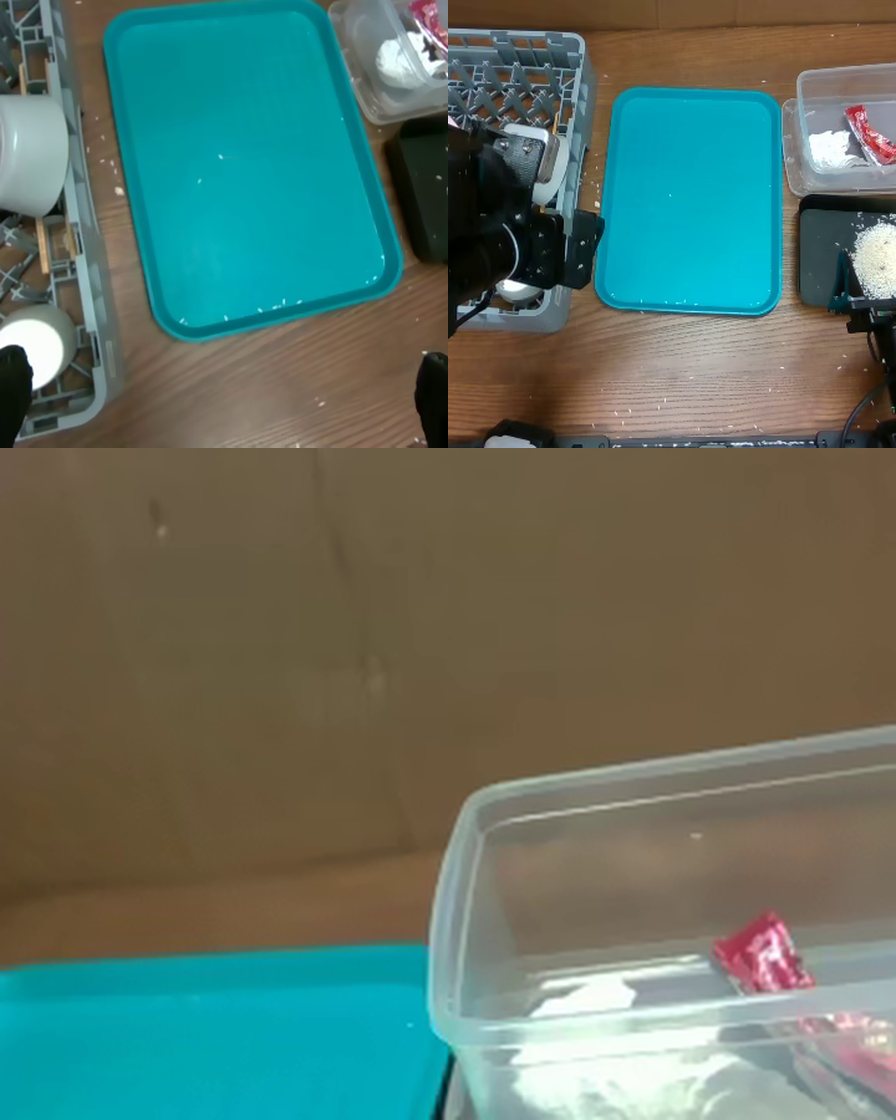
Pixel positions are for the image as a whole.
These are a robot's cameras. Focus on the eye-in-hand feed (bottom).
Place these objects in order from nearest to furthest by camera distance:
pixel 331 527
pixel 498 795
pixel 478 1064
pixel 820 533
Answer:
1. pixel 478 1064
2. pixel 498 795
3. pixel 820 533
4. pixel 331 527

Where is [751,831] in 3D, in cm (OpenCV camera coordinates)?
(13.2, 2.1, 43.1)

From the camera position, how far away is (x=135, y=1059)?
0.478 m

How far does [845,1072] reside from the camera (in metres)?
0.268

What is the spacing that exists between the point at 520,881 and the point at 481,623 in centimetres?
20.1

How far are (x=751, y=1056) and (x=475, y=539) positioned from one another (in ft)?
1.235

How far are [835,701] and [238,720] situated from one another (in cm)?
35.9

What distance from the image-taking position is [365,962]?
0.504 metres

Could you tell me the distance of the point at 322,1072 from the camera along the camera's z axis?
0.439 meters

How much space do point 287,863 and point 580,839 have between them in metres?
0.288

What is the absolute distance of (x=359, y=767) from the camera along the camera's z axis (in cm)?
63.8

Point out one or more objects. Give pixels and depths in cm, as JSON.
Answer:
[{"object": "plain brown cardboard backdrop", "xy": [125, 552], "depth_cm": 60.5}]

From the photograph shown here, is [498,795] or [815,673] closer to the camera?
[498,795]

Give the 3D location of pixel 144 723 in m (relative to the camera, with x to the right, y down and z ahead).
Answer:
(-0.190, -0.037, 0.647)

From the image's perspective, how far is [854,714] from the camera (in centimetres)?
58.1

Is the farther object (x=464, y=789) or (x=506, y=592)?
(x=464, y=789)

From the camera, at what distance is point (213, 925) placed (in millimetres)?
610

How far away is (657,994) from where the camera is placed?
0.435m
